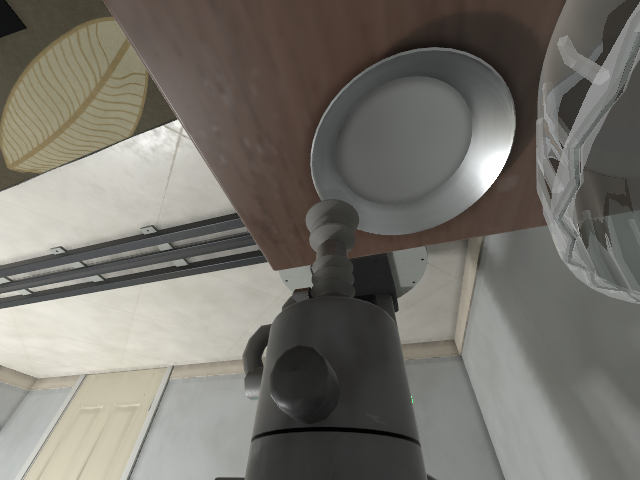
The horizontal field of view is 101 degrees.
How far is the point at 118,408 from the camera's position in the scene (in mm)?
1910

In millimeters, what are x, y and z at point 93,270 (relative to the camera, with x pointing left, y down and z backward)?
(1002, 135, -1176)

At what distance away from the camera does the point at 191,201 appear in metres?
0.932

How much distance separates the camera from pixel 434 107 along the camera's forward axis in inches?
5.43

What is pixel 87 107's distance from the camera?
28.26 inches

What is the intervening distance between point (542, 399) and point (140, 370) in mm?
2490

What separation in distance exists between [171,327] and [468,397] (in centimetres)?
170.2

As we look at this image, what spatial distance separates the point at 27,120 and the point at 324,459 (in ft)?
3.749

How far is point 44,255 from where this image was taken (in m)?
1.156

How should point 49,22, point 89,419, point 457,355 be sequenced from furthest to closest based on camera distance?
1. point 89,419
2. point 457,355
3. point 49,22

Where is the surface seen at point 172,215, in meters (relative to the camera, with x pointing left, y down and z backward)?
(0.543, -0.090, -0.979)

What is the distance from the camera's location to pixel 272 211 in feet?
0.627

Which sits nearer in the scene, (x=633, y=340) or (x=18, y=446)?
(x=633, y=340)

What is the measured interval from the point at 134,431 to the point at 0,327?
1050mm

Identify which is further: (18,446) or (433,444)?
(18,446)

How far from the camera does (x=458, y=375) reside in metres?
1.470

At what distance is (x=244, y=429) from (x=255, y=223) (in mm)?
1831

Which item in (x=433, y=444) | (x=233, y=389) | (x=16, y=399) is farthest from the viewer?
(x=16, y=399)

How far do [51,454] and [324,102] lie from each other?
2.896 meters

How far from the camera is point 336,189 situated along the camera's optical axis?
167mm

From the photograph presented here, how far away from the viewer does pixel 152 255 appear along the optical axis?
43.22 inches

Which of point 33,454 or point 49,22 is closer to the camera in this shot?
point 49,22

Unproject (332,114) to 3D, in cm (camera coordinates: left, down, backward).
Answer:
(-0.6, -6.1, -13.0)
